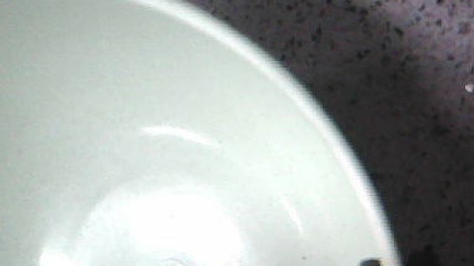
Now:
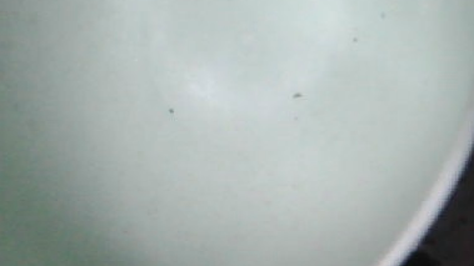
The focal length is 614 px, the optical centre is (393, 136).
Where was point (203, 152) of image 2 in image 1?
out of view
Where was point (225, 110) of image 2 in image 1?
out of view
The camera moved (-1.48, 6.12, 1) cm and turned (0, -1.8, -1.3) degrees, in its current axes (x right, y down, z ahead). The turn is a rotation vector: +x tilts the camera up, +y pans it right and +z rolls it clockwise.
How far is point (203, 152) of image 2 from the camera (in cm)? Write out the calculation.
In image 1: out of view, so can't triangulate
Depth by eye ≈ 15.1 cm
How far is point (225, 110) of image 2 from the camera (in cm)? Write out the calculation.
In image 1: out of view, so can't triangulate
Depth by eye ≈ 15.3 cm
